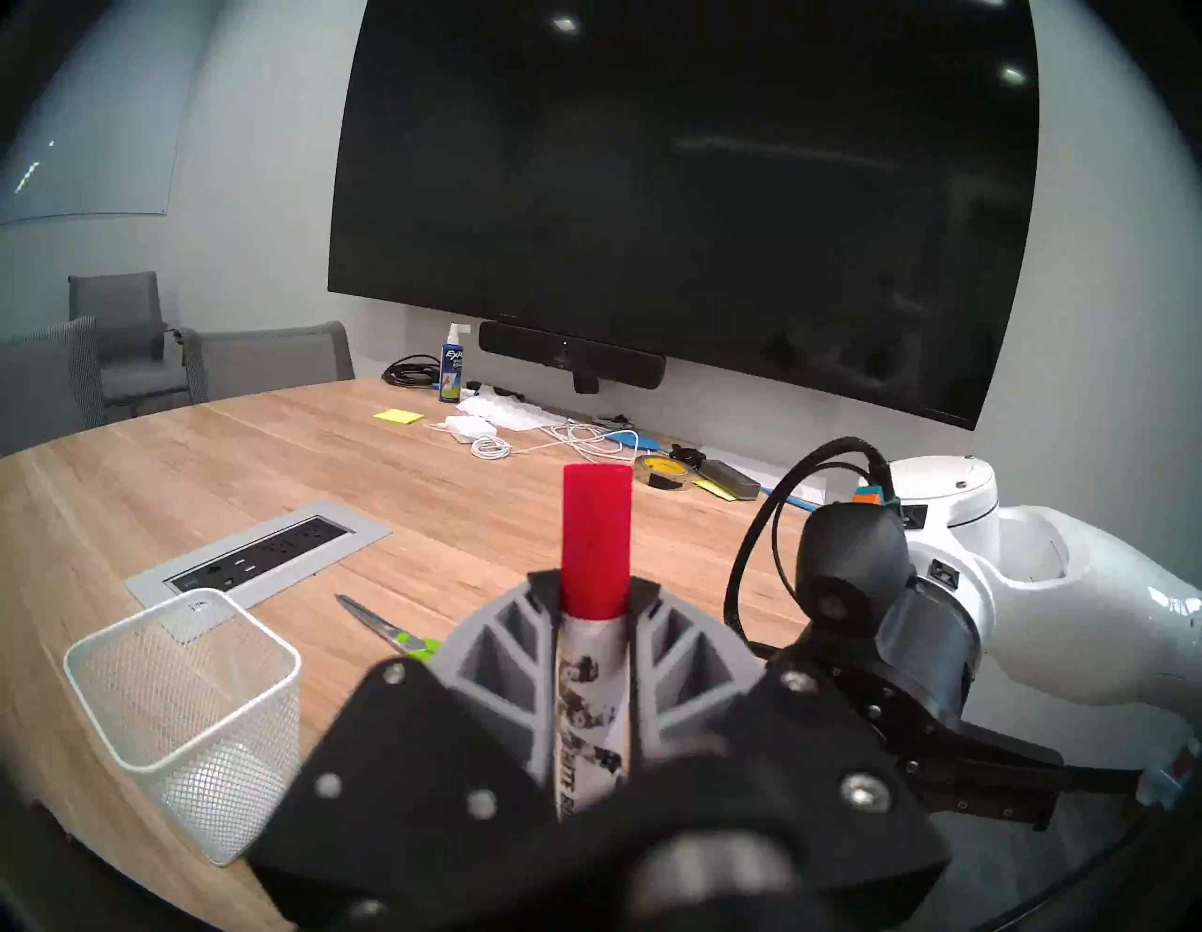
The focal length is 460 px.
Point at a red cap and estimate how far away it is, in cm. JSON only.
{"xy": [594, 570], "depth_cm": 10.3}
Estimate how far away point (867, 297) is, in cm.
80.6
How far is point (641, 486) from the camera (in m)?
0.792
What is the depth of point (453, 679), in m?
0.078
